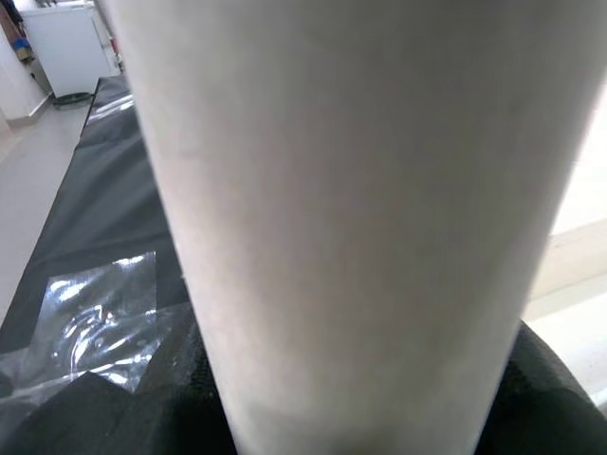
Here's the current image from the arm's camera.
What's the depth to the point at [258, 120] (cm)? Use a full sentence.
The range from the camera to the point at [258, 120] is 4 centimetres.
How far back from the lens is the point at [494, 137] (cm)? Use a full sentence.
The depth of the point at [494, 137] is 4 centimetres.
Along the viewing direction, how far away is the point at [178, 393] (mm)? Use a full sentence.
The depth of the point at [178, 393] is 62 millimetres.
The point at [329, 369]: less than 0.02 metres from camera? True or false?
False.
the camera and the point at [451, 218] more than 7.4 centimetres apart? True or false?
False.
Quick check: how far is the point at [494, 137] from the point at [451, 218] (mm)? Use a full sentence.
Taking depth into account, the point at [494, 137] and the point at [451, 218] are 10 millimetres apart.
